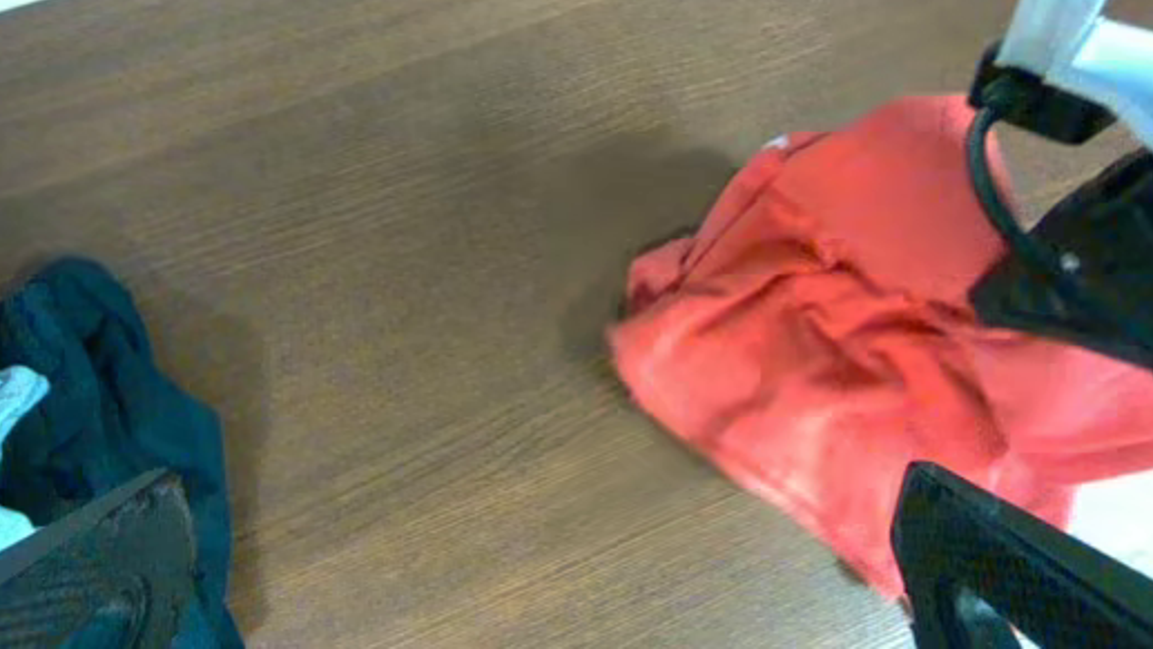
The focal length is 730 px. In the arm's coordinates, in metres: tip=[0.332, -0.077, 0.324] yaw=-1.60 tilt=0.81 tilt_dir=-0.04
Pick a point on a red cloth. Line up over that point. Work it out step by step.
Red cloth: pixel (810, 357)
Spot straight below the gripper: (534, 513)
Gap right in the image ≈ 0.150 m
Gap up in the image ≈ 0.082 m
Image right, in the arm's axes = (cos(yaw), sin(yaw)) = (cos(-1.60), sin(-1.60)) = (-0.029, -1.000)
Image up, in the arm's axes = (-sin(yaw), cos(yaw)) = (1.000, -0.029)
Move = gap right × image right + gap up × image up = 0.150 × (-0.029, -1.000) + 0.082 × (1.000, -0.029) = (0.078, -0.152) m
Target = tip + move = (0.332, -0.077) + (0.078, -0.152) = (0.410, -0.229) m
Length of the move = √(0.078² + (-0.152)²) = 0.171 m
Already lined up (within 0.02 m)? 0.171 ≥ 0.02, so no
